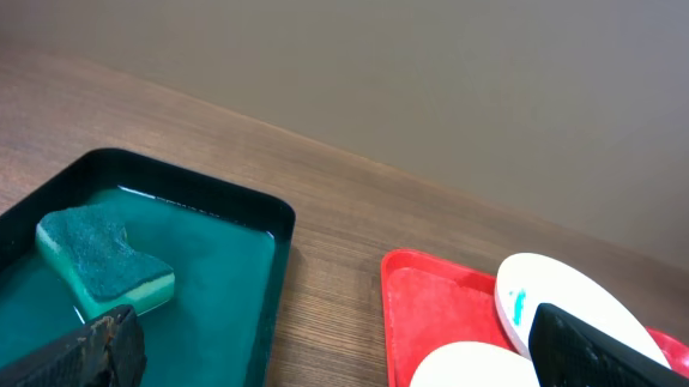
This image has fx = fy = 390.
(1) Is pixel column 363, row 199 located more distant from the camera compared to pixel column 267, row 298?
Solution: yes
(2) Answer this for the image: pixel column 543, row 125 closer to the camera than pixel column 608, row 235?
Solution: yes
(3) In this picture, how far from the camera is pixel column 303, row 313 (m)?
Solution: approx. 0.317 m
(4) Can you tell how far pixel column 518, row 135 is from the camera (m)?
Solution: approx. 0.597 m
(5) Tell me how far into the scene pixel column 162, row 291 sits, measured from the camera. In m, please.
Solution: approx. 0.265 m
(6) Estimate how far pixel column 303, row 313 lies from pixel column 518, row 135 in the physical scene. In m, please.
Solution: approx. 0.450 m
